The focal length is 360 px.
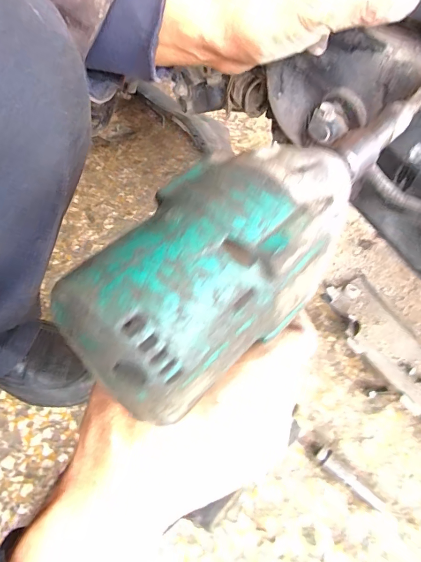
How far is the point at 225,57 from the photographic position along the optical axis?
0.226 m

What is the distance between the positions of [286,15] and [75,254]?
50.4 cm

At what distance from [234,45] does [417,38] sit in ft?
0.501

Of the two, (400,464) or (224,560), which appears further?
(400,464)

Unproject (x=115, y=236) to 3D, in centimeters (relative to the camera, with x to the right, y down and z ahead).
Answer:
(-16.9, -8.0, 63.8)

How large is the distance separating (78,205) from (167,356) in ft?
2.160

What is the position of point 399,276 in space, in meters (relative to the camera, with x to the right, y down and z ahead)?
(0.300, -0.008, 0.568)

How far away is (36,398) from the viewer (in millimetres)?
441

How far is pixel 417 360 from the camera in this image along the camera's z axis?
47.1 cm

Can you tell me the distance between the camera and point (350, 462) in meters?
0.404

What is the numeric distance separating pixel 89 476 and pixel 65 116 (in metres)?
0.180

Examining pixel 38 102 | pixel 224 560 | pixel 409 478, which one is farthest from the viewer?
pixel 409 478

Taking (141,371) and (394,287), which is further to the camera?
(394,287)

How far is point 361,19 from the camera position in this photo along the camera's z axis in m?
0.199

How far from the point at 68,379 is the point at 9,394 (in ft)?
0.313

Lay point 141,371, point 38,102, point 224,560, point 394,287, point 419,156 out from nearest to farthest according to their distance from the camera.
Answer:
1. point 141,371
2. point 38,102
3. point 419,156
4. point 224,560
5. point 394,287

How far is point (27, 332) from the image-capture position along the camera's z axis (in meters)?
0.442

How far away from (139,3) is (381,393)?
0.468m

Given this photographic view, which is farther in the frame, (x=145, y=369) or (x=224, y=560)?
(x=224, y=560)

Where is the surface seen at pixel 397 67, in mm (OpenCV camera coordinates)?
(134, -153, 257)

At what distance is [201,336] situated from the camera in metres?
0.096

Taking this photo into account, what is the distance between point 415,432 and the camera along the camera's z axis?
422 mm

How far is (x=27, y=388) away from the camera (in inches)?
16.68
